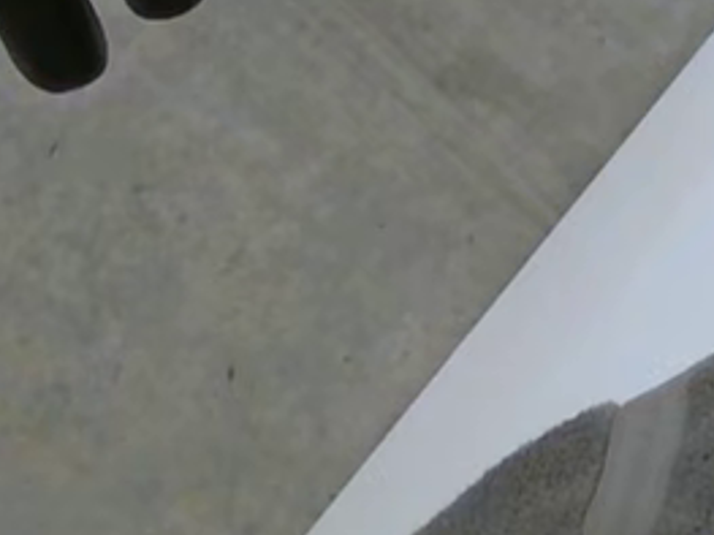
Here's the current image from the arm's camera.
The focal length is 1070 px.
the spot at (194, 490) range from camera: 654 mm
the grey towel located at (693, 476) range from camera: 323 mm
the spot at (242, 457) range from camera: 660 mm
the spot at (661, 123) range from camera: 656 mm
